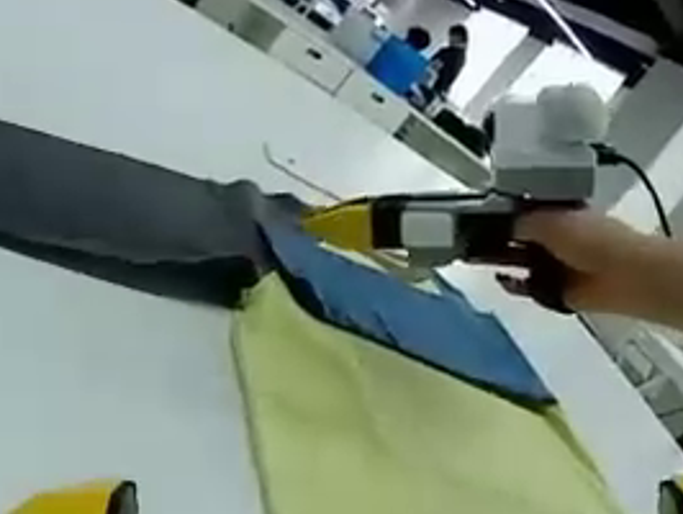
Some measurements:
Between the spot at pixel column 322, row 273 and the spot at pixel column 648, row 62, how far is it? Answer in cm.
=> 533.3 centimeters
What's the difference between how far the spot at pixel column 404, row 98 is and how far the spot at pixel column 450, row 420 is from the camera? Answer in cm.
=> 233.0 centimeters
Need depth of the spot at pixel column 422, row 134 from the camera. Answer in cm.
=> 278.4 centimeters
Estimate depth: the spot at pixel column 648, row 62. Answer in cm.
=> 439.9 centimeters
Kindly provide the distance between the spot at pixel column 555, row 373 and the spot at pixel column 404, row 98. Answer in cm.
=> 228.0 centimeters
